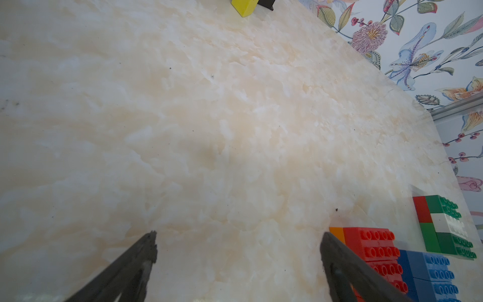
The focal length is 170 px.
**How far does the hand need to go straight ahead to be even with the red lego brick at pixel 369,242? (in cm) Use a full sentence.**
In the gripper's forward direction, the gap from the tips to the red lego brick at pixel 369,242 measures 6.5 centimetres.

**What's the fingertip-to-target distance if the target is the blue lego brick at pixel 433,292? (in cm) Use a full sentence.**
The blue lego brick at pixel 433,292 is located 29.8 centimetres from the end effector's fingertips.

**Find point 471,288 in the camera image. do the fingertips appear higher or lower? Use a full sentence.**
In the camera image, the fingertips appear higher than point 471,288.

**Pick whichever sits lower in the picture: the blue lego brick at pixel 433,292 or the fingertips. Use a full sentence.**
In the picture, the blue lego brick at pixel 433,292 appears lower than the fingertips.

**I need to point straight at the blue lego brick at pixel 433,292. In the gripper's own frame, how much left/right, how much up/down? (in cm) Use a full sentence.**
The sideways and vertical offset from the gripper's axis to the blue lego brick at pixel 433,292 is 24.5 centimetres to the right and 16.1 centimetres down.

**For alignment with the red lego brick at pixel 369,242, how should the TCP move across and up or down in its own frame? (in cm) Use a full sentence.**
In the gripper's own frame, pointing the fingers straight at the red lego brick at pixel 369,242 calls for a shift of 15.1 centimetres to the right and 9.2 centimetres down.

